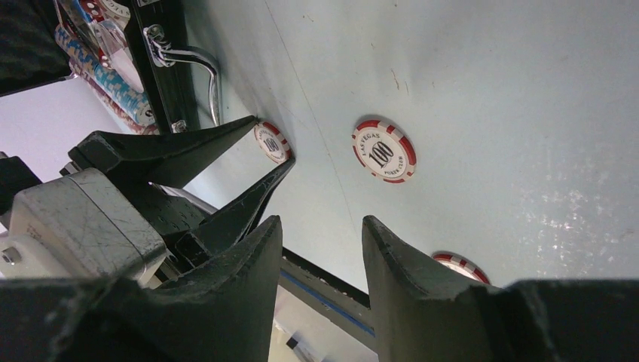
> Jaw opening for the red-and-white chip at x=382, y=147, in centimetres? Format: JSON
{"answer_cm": 4.0}
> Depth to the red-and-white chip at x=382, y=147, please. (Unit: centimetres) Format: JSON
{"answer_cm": 17.5}
